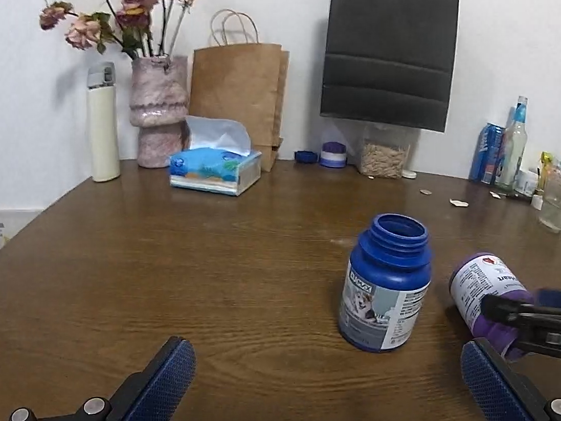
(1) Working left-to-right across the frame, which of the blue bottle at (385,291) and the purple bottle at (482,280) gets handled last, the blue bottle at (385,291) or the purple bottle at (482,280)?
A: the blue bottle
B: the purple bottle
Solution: B: the purple bottle
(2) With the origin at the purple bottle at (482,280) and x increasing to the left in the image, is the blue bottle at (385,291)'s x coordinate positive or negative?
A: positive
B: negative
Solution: A: positive
